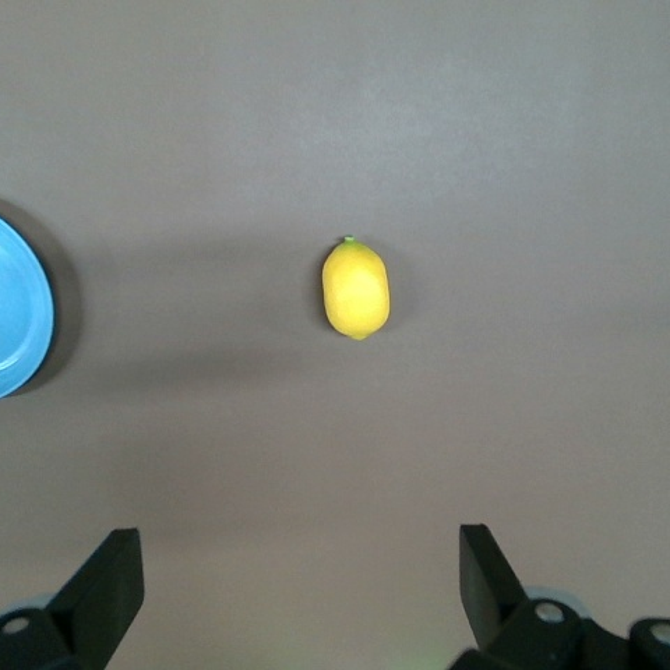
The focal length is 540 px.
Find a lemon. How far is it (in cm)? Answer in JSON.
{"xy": [355, 278], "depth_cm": 46.2}
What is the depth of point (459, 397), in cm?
55.4
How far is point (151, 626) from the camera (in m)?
0.610
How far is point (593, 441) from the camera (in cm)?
57.5
